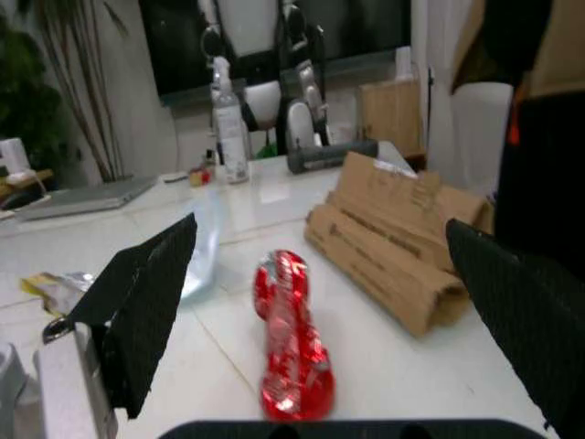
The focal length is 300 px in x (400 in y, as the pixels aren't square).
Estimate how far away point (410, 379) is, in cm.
21.7
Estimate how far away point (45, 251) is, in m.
0.556
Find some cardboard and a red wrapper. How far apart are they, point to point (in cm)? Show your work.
Cardboard: at (423, 296), depth ≈ 24.7 cm
Red wrapper: at (297, 392), depth ≈ 19.2 cm
Difference in the image plane ≈ 11.3 cm
Depth difference = 24.7 - 19.2 = 5.5 cm
Distance = sqrt(difference in the image plane^2 + depth difference^2) = sqrt(11.3^2 + 5.5^2) = 12.6 cm
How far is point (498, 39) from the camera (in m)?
0.401
